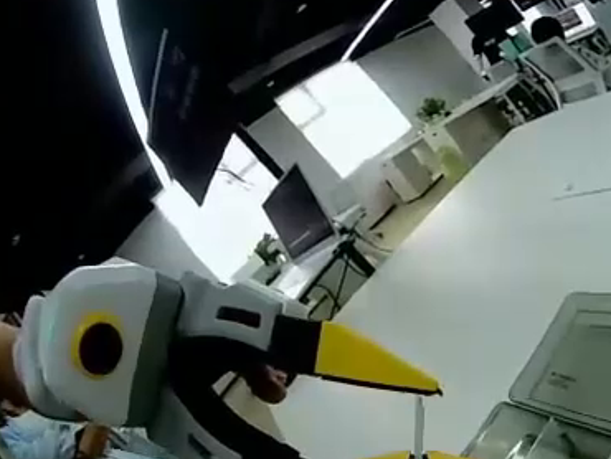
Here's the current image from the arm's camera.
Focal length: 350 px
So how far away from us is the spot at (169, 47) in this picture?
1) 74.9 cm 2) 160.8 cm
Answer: 1
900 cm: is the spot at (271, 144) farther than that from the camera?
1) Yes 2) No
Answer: 2
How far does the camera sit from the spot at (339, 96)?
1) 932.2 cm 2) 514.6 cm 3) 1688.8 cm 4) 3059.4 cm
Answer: 2
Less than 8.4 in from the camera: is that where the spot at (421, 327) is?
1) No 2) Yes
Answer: 1
